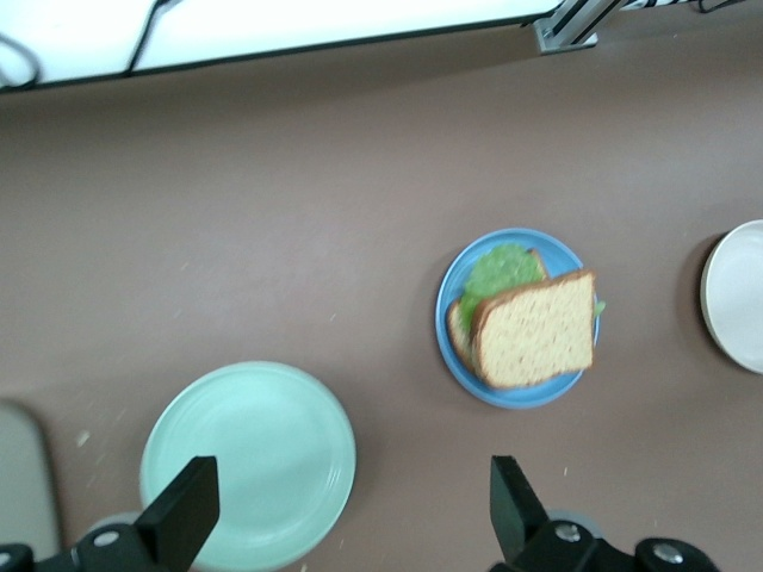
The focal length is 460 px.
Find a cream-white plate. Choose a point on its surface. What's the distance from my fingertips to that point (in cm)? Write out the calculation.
Where the fingertips would meet: at (356, 465), depth ≈ 16.4 cm
Cream-white plate: at (732, 274), depth ≈ 60.7 cm
Forward = object depth - fingertip depth = 60.7 - 16.4 = 44.3 cm
Right of the fingertips ≈ 47.1 cm
Down from the fingertips ≈ -8.4 cm
Distance = √(forward² + right² + down²) = √(44.3² + 47.1² + (-8.4)²) = 65.2 cm
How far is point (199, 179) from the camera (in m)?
0.479
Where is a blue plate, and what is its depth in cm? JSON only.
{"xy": [560, 261], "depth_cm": 54.8}
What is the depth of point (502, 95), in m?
0.561
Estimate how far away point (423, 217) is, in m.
0.530
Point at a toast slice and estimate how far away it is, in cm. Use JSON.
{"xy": [533, 330], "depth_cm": 47.8}
